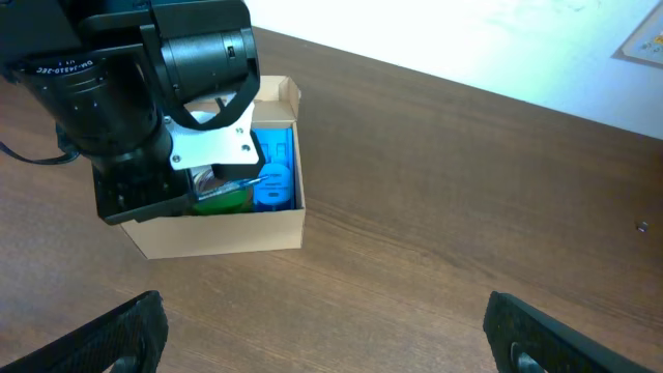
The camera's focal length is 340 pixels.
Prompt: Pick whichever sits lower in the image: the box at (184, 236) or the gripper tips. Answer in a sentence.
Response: The gripper tips are lower in the image.

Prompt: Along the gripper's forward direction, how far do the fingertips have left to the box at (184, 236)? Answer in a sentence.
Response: The forward distance from the fingertips along the gripper's pointing direction to the box at (184, 236) is 0.247 m.

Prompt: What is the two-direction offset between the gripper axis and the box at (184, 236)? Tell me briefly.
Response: Shift 0.164 m to the left and 0.139 m down.

